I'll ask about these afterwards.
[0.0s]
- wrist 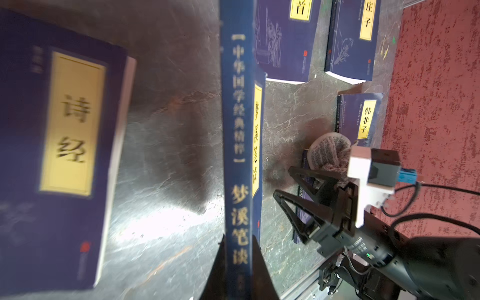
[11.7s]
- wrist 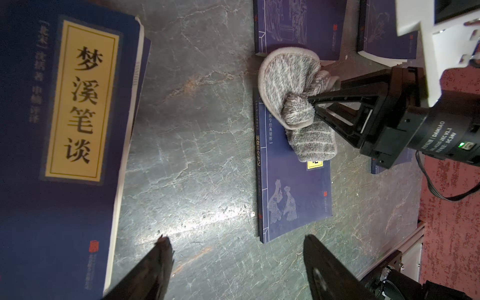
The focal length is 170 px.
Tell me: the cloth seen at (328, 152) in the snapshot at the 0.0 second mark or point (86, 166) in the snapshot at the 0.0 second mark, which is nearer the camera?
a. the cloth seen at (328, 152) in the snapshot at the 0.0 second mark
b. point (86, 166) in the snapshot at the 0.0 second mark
b. point (86, 166) in the snapshot at the 0.0 second mark

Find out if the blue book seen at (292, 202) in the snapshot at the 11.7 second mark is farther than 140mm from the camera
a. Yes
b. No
a. Yes

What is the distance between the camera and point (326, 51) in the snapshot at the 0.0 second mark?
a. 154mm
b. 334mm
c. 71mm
b. 334mm

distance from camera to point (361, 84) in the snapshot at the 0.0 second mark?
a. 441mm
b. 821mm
a. 441mm

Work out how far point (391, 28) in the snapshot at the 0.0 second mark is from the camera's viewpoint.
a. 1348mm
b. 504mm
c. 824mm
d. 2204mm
b. 504mm

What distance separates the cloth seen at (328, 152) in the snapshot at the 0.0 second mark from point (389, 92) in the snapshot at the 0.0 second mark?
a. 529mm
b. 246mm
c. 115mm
a. 529mm

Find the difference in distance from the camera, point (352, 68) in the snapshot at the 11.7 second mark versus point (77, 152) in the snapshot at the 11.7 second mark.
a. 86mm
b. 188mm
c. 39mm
b. 188mm

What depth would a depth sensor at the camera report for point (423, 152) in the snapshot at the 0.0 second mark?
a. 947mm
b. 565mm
b. 565mm

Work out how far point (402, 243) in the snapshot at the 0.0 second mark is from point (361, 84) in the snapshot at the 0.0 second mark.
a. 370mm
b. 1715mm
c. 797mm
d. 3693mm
a. 370mm

